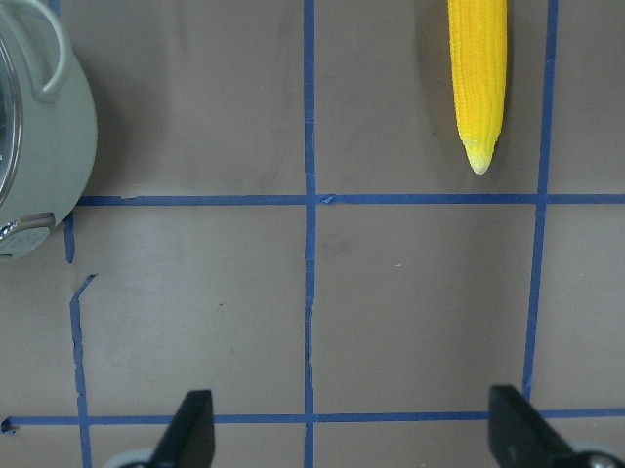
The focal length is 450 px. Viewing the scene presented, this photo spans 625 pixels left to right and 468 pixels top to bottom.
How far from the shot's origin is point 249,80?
439 mm

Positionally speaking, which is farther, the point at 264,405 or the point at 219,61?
the point at 264,405

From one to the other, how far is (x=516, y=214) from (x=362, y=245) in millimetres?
161

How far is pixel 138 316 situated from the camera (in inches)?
18.66

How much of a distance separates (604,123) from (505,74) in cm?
13.1

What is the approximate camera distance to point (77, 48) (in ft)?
1.42

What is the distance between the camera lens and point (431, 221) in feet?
1.52

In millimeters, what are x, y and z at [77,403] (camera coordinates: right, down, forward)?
(-254, 181, 487)

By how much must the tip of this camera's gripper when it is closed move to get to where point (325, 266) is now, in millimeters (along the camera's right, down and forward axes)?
(0, -26, 310)

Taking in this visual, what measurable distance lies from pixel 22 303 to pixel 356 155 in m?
0.38

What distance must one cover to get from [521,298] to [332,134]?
26.5 centimetres

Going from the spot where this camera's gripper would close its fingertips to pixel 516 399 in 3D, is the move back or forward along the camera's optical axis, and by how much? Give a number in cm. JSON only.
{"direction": "back", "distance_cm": 2.8}

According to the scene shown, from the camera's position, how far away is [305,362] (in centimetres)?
48.6

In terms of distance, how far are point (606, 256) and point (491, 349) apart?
0.507ft

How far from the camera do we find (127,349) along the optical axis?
0.48 m

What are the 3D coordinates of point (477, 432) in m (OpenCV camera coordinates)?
(0.181, 0.219, 0.503)

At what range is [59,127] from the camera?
1.157 ft

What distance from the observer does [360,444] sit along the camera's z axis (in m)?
0.50

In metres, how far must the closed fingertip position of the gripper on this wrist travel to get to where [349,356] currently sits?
0.33

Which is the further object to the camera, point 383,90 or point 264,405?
point 264,405

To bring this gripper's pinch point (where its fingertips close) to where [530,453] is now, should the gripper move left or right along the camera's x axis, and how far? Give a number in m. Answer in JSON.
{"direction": "right", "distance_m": 0.044}

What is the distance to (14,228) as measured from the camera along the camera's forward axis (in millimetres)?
348

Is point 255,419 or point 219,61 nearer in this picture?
point 219,61

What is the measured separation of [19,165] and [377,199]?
0.31 m

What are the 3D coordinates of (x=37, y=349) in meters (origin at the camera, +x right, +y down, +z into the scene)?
(-0.292, 0.120, 0.477)
